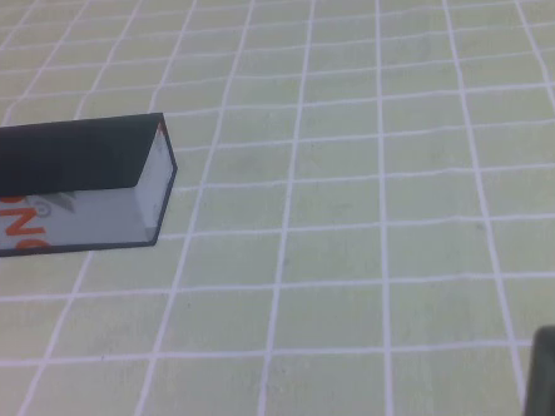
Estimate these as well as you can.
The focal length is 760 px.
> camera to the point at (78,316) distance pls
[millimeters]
356
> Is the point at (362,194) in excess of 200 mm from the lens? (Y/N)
Y
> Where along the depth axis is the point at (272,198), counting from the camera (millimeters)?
406
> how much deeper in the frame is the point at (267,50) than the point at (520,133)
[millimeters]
133
